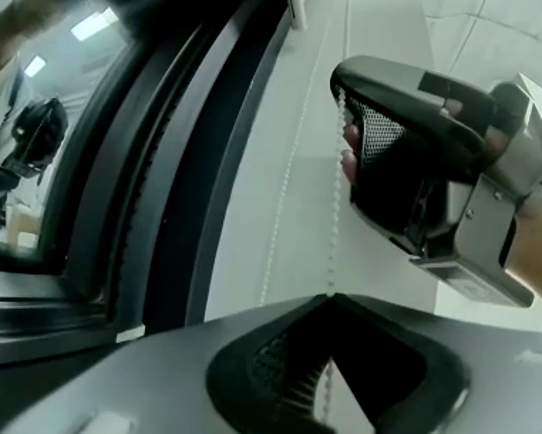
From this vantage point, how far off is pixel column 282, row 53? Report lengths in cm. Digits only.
27.2

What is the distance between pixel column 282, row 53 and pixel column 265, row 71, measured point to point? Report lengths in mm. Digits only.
62

